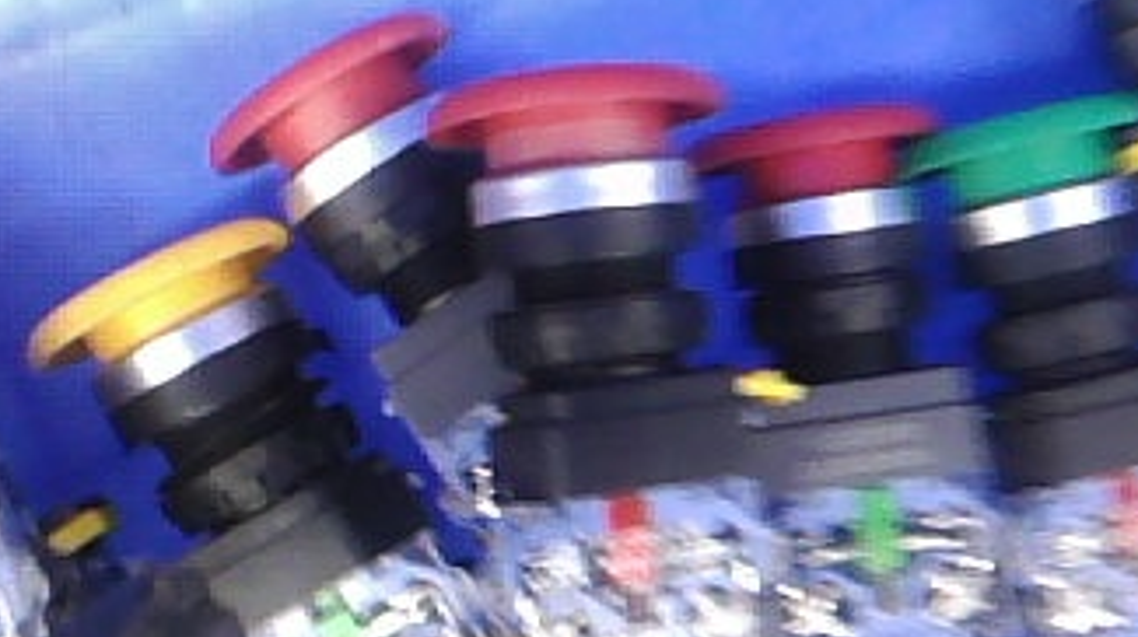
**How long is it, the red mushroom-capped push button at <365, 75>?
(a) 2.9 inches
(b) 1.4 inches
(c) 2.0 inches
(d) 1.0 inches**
b

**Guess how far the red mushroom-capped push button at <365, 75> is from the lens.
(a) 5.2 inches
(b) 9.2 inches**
b

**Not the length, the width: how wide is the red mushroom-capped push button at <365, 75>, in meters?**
0.011 meters

